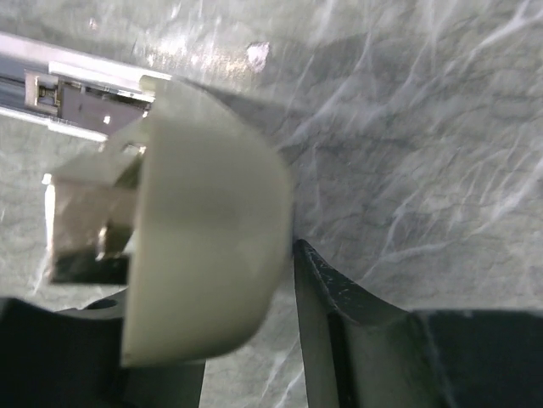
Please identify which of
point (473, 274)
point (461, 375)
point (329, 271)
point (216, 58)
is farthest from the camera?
point (473, 274)

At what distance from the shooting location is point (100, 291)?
0.166 metres

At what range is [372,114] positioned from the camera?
13.2 cm

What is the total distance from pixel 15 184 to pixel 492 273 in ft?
0.732

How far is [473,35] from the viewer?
12.1cm

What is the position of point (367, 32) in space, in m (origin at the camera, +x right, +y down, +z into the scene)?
(0.036, -0.065, 0.123)

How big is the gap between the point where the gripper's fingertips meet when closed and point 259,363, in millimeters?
72

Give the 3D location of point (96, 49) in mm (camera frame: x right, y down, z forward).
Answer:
(-68, -61, 129)

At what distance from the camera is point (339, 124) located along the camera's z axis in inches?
5.29

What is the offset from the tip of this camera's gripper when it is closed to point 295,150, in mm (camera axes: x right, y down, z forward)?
(16, -41, -11)

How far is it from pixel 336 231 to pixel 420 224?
37 millimetres

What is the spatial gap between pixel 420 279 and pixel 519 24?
10.9cm

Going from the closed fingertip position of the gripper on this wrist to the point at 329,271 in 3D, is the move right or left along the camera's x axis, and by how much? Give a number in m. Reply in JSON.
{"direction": "right", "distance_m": 0.024}

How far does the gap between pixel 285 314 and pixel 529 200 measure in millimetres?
121

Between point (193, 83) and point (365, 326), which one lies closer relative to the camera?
point (365, 326)

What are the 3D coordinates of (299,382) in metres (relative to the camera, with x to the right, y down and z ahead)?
(0.016, 0.096, 0.180)

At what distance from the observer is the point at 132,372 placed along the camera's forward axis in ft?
0.203

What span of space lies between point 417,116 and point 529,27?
0.048 metres

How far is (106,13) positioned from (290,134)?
0.084 metres

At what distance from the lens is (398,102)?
0.130 m

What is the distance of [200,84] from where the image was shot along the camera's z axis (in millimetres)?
132

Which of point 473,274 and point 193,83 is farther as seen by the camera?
point 473,274

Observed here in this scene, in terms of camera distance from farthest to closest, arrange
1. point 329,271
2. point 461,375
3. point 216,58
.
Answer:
point 216,58, point 329,271, point 461,375

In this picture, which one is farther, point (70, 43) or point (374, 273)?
point (374, 273)

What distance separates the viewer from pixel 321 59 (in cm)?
12.7

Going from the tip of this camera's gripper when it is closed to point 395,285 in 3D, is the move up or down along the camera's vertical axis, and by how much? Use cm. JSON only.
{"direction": "down", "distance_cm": 2.0}

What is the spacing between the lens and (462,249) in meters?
0.150
